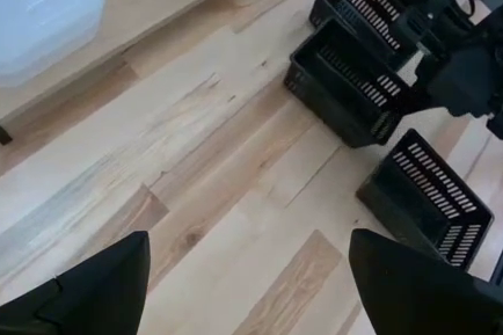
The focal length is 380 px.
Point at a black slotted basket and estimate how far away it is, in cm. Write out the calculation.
Position in the image: (340, 79)
Edges: (302, 44), (393, 130)
Size in pixels = sqrt((393 - 302)^2 + (130 - 44)^2) = 125 px
Physical size ≈ 15.9 cm
Depth = focal length * physical size / size in pixels = 380 * 15.9 / 125 = 48.3 cm
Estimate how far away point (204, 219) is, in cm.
40.1
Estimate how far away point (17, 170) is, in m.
0.354
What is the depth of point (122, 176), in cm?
38.6
